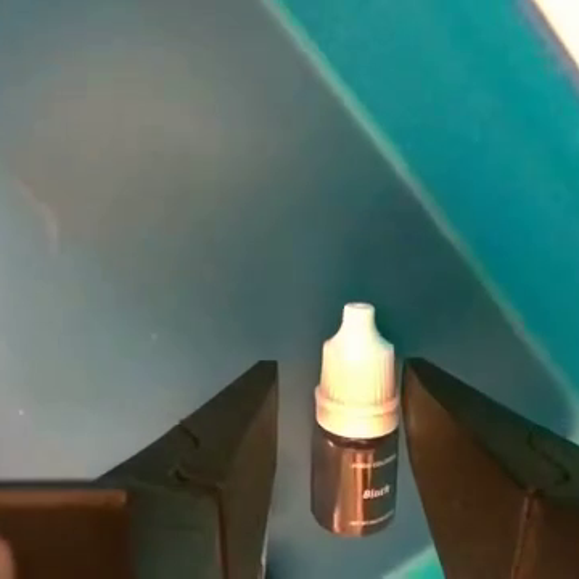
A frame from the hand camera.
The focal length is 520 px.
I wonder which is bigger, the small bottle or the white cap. small bottle
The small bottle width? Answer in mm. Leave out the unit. 16
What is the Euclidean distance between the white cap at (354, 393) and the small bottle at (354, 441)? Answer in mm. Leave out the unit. 10
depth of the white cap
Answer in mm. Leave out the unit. 101
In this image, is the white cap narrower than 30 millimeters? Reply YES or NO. YES
